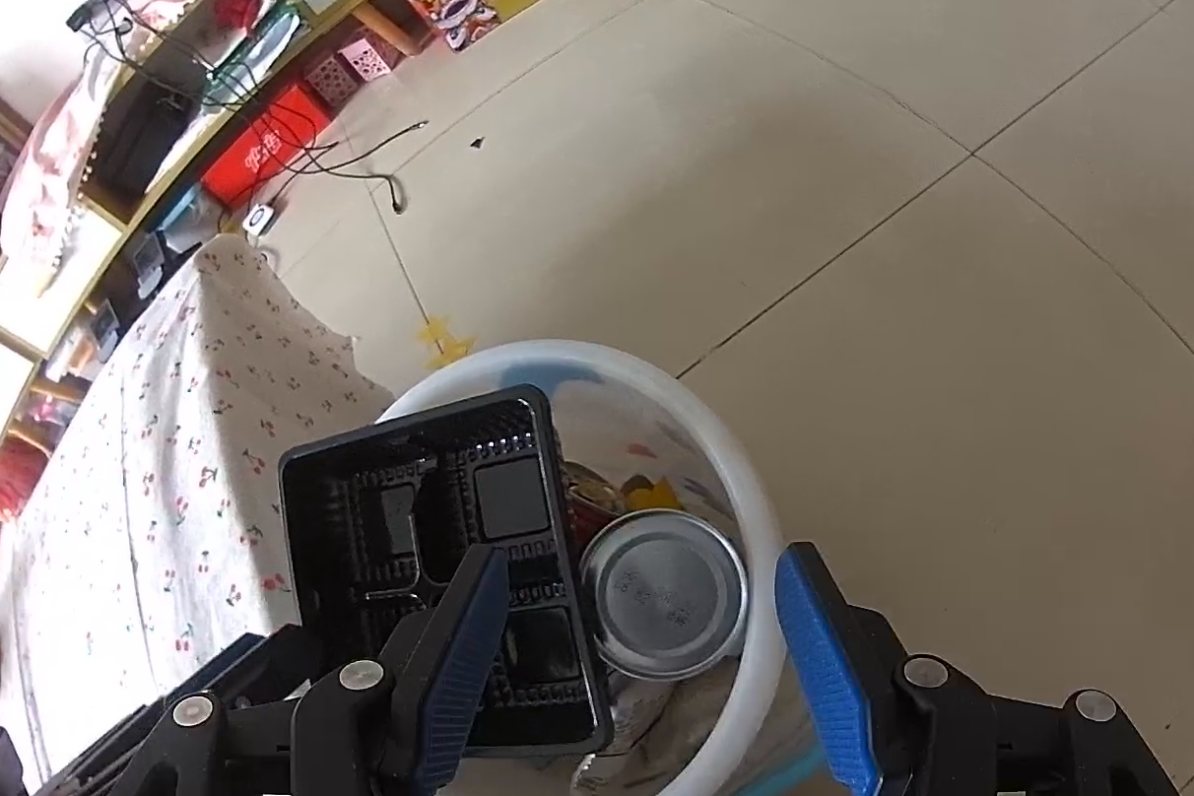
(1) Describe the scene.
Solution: A gripper with blue-padded fingers is held over a round bin containing a black plastic tray and a metal can. The bin stands on a beige tiled floor beside a patterned white cloth. Shelves, loose cables and a red box are in the background.
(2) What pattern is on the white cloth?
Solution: Small red cherries
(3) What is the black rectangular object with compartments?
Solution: A plastic tray
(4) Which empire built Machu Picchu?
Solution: The Inca Empire built Machu Picchu.
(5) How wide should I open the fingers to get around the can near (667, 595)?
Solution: roughly 4.7 cm
